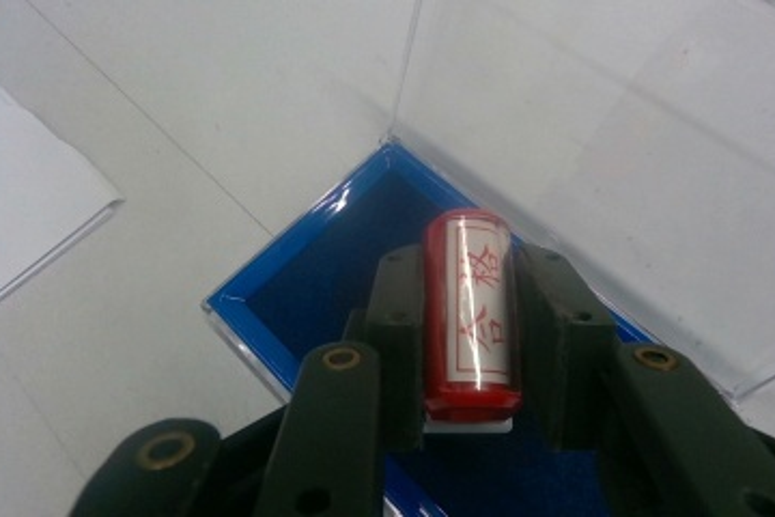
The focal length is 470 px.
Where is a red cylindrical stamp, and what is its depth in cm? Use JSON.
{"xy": [470, 326], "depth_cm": 8.9}
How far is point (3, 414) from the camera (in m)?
0.149
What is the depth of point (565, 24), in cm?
21.0
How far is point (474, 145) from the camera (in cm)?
18.6
